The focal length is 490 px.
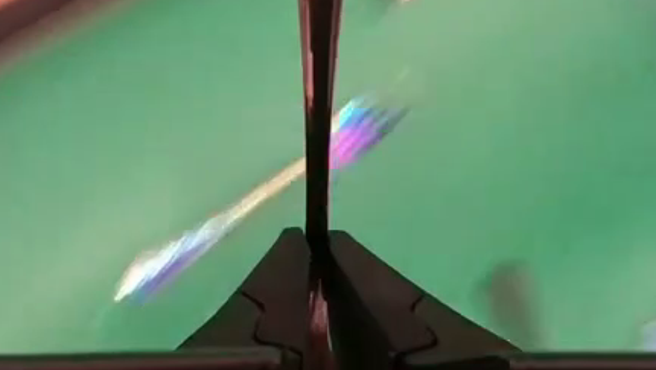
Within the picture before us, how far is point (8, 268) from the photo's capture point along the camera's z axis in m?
0.21

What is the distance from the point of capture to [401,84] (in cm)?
31.2

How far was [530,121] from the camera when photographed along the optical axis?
34.2cm

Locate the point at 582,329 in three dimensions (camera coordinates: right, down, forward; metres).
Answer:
(0.154, 0.088, 0.321)

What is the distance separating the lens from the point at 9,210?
0.22 metres

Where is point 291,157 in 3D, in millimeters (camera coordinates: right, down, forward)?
(-21, -16, 276)

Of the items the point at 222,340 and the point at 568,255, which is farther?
the point at 568,255

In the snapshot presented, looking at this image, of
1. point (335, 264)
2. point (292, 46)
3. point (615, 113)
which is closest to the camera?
point (335, 264)

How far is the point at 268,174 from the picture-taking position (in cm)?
27.0

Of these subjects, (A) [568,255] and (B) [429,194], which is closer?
(B) [429,194]

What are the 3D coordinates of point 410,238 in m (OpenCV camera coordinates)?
(0.046, 0.030, 0.293)

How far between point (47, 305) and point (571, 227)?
310 mm

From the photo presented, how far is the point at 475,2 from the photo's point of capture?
347 mm

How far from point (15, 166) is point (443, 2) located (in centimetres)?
28.0

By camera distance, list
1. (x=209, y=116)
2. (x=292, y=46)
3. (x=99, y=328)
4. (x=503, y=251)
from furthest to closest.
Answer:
(x=503, y=251) → (x=292, y=46) → (x=209, y=116) → (x=99, y=328)

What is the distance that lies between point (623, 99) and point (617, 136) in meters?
0.03

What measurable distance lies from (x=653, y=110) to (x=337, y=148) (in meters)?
0.25

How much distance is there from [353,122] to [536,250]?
14.0 centimetres

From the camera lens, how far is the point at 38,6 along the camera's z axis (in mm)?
231

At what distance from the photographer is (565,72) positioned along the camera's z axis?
1.189ft

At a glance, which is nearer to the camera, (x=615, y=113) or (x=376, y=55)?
(x=376, y=55)

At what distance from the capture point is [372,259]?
9.2cm

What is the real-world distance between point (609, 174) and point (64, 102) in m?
0.35
